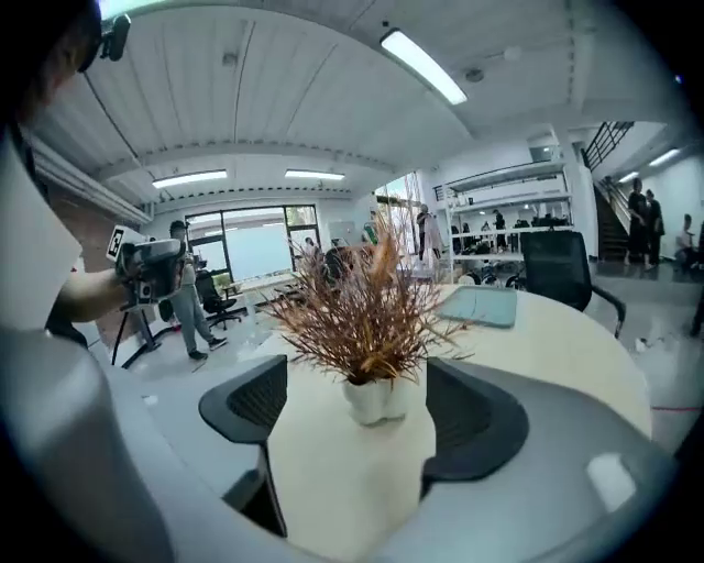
How far are the surface at (287, 148) and the surface at (457, 145) from each other? A rough figure will do.
10 feet
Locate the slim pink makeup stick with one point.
The camera can't see the slim pink makeup stick from here.
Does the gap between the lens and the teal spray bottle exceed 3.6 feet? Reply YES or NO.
There isn't a teal spray bottle in this view.
What's the 3D distance the surface at (283, 138) to the tray @ (482, 306)? A rough figure will do.
10 feet
whether the surface at (259, 269) is farther from the viewer than the surface at (279, 169)
Reply YES or NO.
YES
